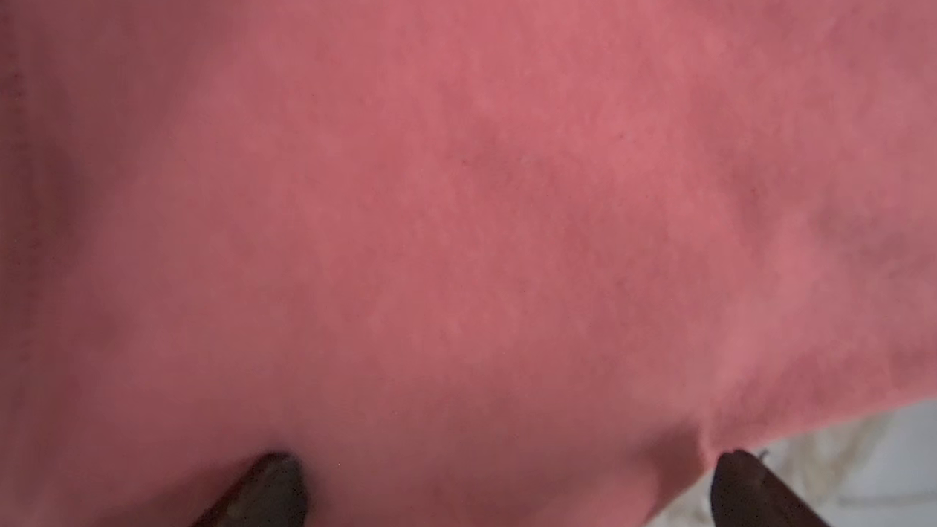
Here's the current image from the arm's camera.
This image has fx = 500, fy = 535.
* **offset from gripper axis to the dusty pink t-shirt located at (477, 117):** left: 0.006 m and up: 0.063 m
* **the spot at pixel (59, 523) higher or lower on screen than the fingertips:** lower
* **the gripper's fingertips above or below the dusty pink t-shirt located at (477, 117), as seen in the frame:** below
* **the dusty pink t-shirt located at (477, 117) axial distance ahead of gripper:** 0.012 m
